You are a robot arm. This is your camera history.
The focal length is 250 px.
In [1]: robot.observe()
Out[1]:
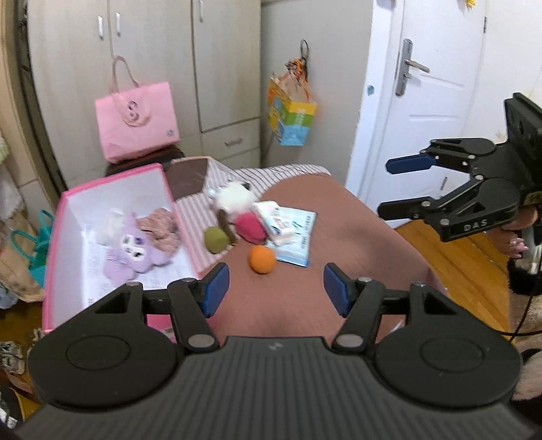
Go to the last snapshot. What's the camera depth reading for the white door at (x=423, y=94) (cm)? about 82.2 cm
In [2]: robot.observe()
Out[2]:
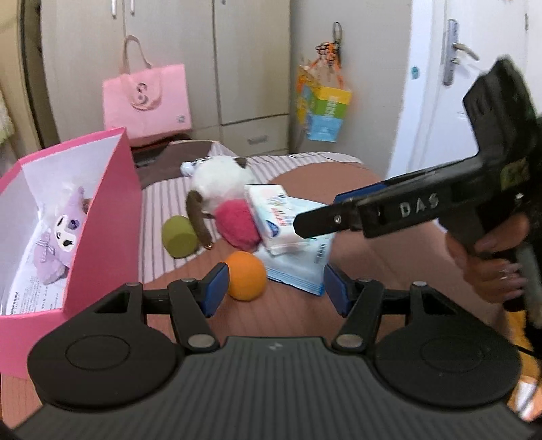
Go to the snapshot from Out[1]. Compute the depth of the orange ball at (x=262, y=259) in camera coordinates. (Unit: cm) about 37.3 cm
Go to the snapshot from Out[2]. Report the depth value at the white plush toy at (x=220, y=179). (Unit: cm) about 27.9 cm
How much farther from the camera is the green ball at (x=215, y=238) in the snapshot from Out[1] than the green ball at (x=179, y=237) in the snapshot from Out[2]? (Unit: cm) 15.6 cm
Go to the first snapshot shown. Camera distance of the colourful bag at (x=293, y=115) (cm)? about 88.5 cm
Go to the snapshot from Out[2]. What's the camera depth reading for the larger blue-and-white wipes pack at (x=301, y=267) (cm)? about 22.8 cm
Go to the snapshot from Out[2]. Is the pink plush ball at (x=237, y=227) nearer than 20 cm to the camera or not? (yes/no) no
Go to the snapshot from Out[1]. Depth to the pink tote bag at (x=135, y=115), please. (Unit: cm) about 81.6 cm
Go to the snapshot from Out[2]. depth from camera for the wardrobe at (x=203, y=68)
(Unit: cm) about 86.2 cm
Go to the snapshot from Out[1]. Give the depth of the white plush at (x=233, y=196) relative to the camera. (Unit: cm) about 43.8 cm
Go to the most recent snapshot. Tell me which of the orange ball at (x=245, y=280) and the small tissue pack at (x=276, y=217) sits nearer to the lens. the orange ball
